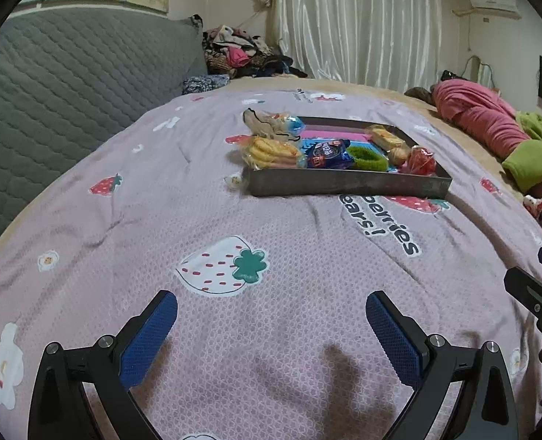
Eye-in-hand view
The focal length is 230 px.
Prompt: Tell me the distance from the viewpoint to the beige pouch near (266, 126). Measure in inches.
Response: I'd say 12.0 in.

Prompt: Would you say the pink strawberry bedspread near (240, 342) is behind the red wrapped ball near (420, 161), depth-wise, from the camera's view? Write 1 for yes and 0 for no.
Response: 0

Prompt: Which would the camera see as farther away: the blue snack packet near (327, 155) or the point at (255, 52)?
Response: The point at (255, 52), by depth.

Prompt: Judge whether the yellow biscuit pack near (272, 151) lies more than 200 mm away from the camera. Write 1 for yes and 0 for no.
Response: 1

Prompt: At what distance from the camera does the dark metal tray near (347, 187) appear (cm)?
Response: Estimated at 27.3 cm.

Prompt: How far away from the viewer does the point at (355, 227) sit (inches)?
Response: It's about 8.8 in away.

